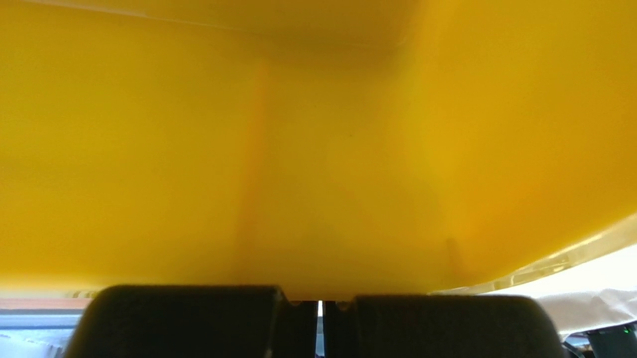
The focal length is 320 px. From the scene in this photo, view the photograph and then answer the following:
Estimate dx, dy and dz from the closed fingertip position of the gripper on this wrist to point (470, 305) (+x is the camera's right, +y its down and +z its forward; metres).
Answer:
(0.016, -0.006, -0.117)

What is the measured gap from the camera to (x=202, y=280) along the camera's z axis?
84mm

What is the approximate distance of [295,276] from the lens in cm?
8.4

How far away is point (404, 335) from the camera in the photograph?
30mm

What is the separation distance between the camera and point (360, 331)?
0.03 m

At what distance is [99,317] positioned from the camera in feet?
0.10

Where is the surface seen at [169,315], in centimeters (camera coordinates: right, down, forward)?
(-1.5, 1.3, 3.1)

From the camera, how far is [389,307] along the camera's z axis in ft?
0.11

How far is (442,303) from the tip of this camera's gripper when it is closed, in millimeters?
117

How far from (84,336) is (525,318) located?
0.140 feet

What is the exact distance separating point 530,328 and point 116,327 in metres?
0.04

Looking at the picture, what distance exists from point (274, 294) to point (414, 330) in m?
0.01

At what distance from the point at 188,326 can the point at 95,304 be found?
0.036 ft

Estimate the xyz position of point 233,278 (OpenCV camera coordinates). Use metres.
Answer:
(-0.024, 0.026, 0.086)

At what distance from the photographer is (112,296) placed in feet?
0.11

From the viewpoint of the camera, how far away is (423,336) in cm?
3.0

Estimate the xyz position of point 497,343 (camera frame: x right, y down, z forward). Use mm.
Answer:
(16, 15, 30)

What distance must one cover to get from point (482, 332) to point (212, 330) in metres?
0.03

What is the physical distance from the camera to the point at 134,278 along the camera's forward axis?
0.266 ft
